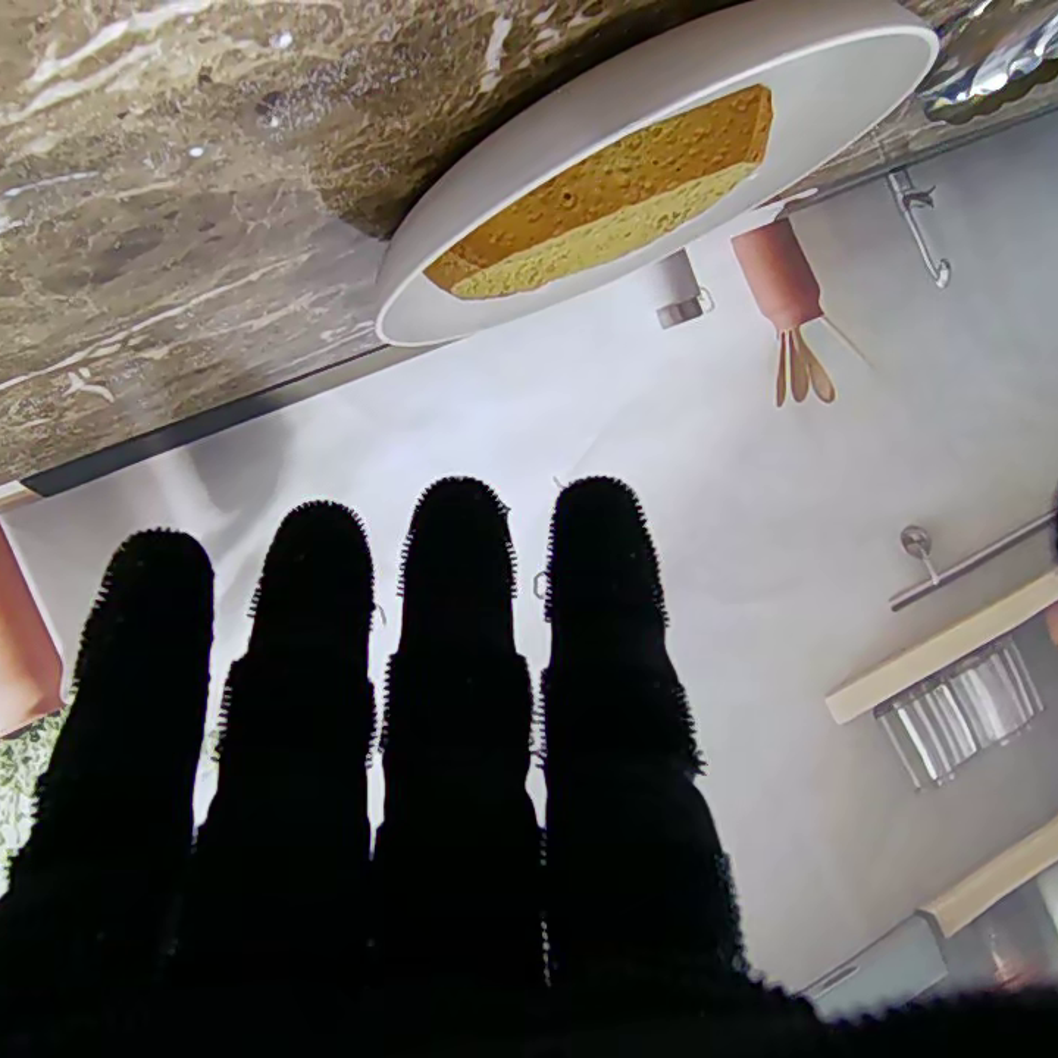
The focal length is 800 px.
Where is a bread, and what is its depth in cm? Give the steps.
Pixel: (650, 181)
Endpoints: (451, 292), (771, 115)
Span in pixels = sqrt((771 - 451)^2 + (292 - 115)^2) = 366 px
True span: about 15.9 cm
Depth = focal length * true span / span in pixels = 800 * 15.9 / 366 = 34.8 cm
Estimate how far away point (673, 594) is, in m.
0.719
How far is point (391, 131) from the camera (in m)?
0.266
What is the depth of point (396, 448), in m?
0.687
